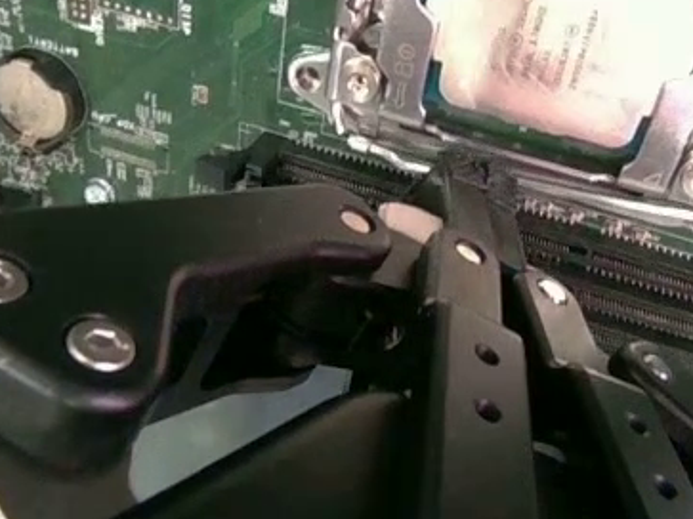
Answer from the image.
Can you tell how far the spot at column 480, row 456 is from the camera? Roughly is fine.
0.07m
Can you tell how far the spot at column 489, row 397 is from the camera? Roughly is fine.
0.08m
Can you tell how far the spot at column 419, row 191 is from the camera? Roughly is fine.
0.15m
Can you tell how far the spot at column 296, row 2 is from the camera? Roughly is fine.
0.15m
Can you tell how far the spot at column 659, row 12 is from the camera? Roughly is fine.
0.12m
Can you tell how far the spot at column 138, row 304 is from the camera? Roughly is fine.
0.08m
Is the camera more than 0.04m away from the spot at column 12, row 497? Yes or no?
yes
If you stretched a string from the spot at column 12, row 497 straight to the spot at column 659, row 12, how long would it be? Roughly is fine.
0.12m
